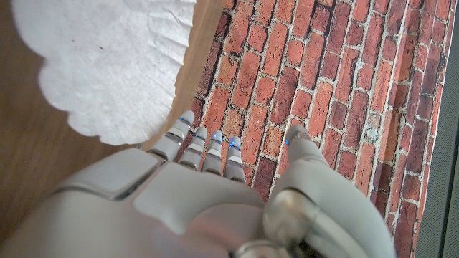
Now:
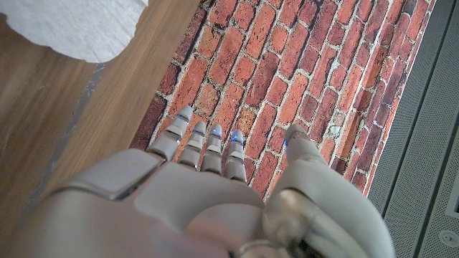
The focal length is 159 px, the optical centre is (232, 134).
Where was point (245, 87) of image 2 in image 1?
[268, 106]
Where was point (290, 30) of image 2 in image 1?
[305, 41]
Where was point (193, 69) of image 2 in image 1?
[216, 99]
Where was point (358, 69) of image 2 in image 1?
[386, 64]
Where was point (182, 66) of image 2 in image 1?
[205, 98]
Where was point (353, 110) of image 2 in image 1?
[389, 107]
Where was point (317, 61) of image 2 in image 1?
[339, 65]
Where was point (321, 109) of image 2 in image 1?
[352, 113]
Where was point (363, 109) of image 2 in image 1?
[400, 105]
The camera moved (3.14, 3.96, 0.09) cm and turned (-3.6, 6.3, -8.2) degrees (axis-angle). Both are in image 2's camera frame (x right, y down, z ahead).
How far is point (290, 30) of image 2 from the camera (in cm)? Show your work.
Match in image 1: (305, 41)
Lens distortion: small, but non-square pixels can throw off triangulation
Estimated depth ~ 56.2 cm
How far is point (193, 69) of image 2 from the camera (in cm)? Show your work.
Match in image 1: (216, 99)
Lens distortion: small, but non-square pixels can throw off triangulation
Estimated depth ~ 49.8 cm
